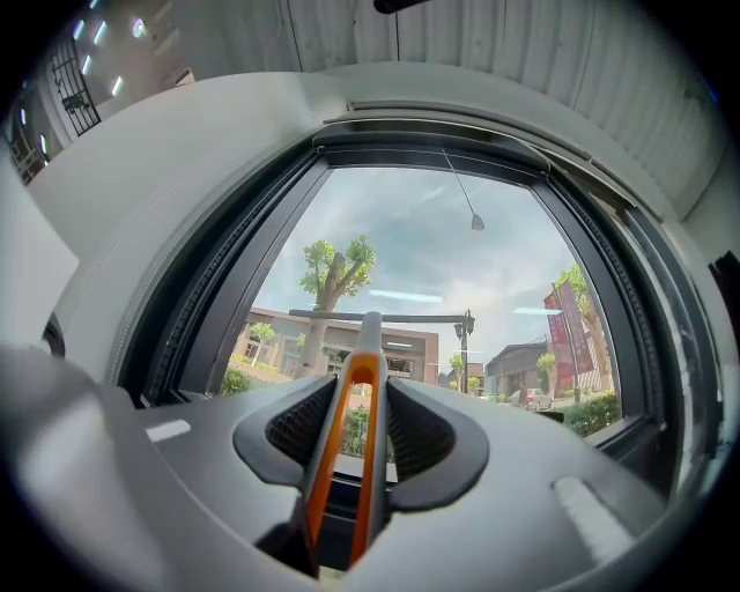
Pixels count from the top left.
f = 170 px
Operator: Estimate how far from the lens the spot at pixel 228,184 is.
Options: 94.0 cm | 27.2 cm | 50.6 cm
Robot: 27.2 cm
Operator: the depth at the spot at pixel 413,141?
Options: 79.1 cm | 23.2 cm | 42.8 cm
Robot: 42.8 cm
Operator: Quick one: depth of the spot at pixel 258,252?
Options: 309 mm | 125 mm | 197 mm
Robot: 309 mm
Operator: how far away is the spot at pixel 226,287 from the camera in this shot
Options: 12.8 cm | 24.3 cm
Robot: 24.3 cm
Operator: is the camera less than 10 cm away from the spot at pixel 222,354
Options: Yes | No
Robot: No
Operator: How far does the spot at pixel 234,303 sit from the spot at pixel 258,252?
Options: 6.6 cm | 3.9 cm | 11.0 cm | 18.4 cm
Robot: 11.0 cm
